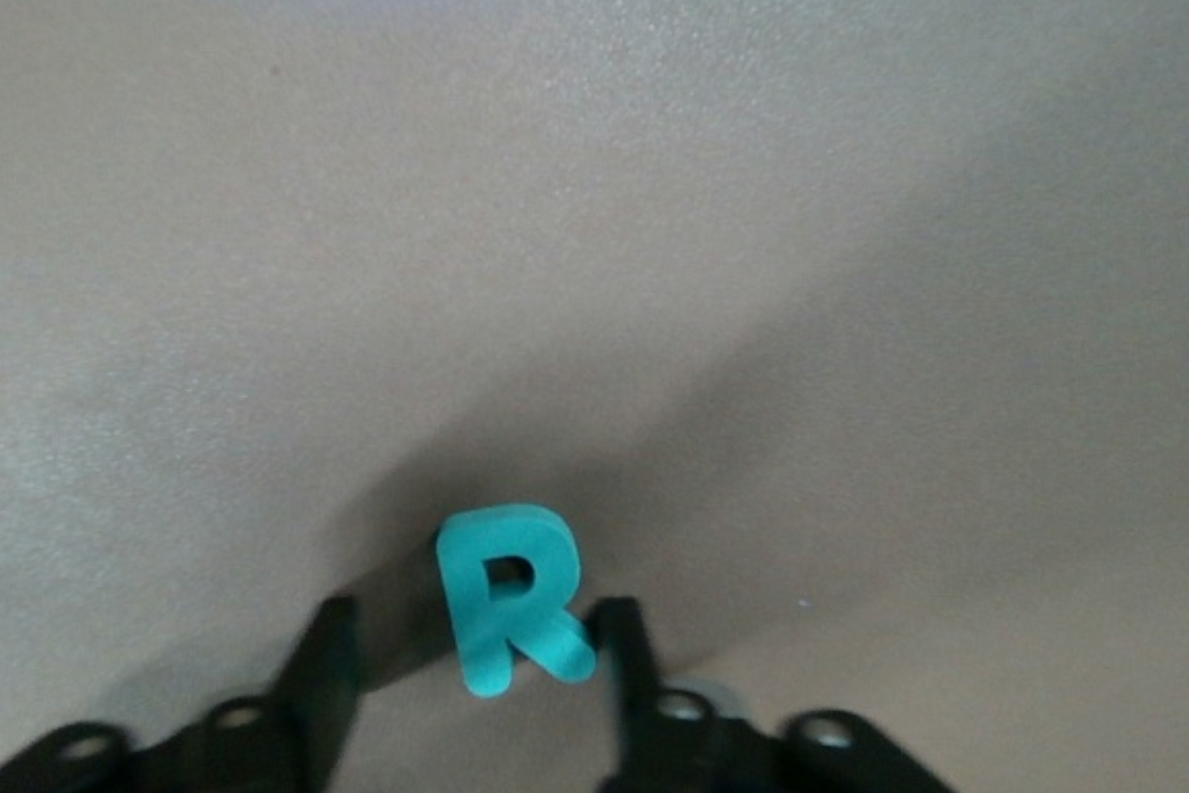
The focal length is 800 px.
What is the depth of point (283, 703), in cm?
11.9
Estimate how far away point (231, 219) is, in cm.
14.5
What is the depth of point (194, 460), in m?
0.15
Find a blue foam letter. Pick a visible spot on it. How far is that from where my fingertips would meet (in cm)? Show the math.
Where the fingertips would meet: at (481, 633), depth ≈ 16.4 cm
Blue foam letter: at (495, 616), depth ≈ 14.9 cm
Ahead = object depth − fingertip depth = 14.9 − 16.4 = -1.5 cm
Right of the fingertips ≈ 0.4 cm
Down from the fingertips ≈ -0.9 cm
Straight-line distance = √(ahead² + right² + down²) = √((-1.5)² + 0.4² + (-0.9)²) = 1.8 cm
